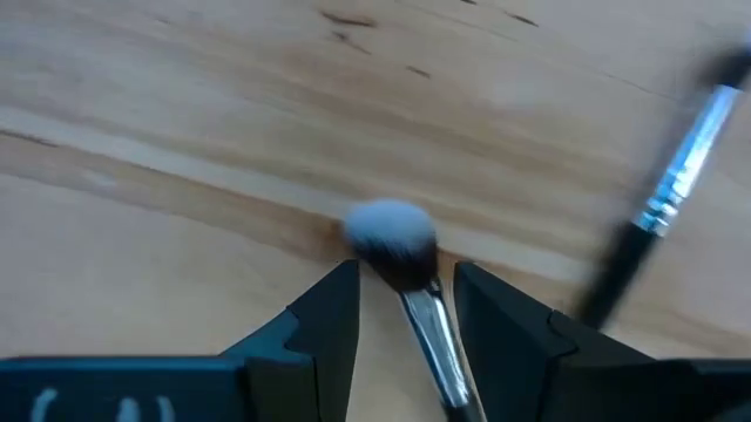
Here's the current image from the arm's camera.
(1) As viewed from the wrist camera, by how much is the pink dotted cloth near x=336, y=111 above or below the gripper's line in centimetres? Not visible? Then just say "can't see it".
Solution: can't see it
(2) Point to a brush, then give the depth in centimetres. Not visible? Then just say "can't see it".
Solution: x=404, y=264, 10.0cm
